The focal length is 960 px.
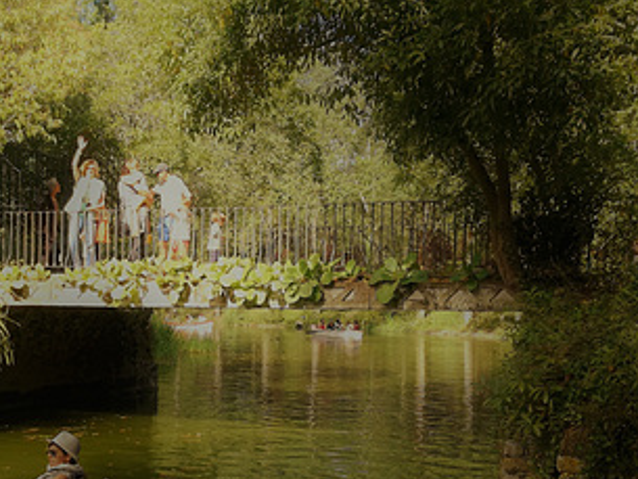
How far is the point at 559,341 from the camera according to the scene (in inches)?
490

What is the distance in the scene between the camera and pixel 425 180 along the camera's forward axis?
25647 millimetres

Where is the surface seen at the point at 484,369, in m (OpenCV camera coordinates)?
(5.31, 4.26, 31.94)

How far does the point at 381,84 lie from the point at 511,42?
7.61 feet

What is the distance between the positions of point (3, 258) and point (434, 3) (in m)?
11.2

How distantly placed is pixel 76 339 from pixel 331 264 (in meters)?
10.6

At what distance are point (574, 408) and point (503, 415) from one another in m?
1.10

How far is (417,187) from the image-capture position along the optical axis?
2744cm

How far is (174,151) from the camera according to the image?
29.1 metres

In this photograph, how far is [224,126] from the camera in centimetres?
1756

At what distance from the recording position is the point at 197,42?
1577 centimetres

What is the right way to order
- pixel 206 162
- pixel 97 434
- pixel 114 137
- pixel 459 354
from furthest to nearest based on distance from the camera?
pixel 459 354
pixel 206 162
pixel 114 137
pixel 97 434

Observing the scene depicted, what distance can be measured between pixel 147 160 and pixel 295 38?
13.3 metres

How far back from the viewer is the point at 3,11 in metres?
18.3

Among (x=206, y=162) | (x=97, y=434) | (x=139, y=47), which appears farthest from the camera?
(x=206, y=162)

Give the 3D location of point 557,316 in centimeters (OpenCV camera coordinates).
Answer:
(309, 104, 1308)

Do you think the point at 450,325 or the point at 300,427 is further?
the point at 450,325

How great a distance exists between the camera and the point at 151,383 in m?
25.2

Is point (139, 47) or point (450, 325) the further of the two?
point (450, 325)

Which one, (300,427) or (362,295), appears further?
(300,427)

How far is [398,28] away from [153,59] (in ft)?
18.8

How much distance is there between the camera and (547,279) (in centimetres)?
1457

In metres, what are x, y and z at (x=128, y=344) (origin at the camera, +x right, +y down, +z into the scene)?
(-5.06, 2.78, 24.97)
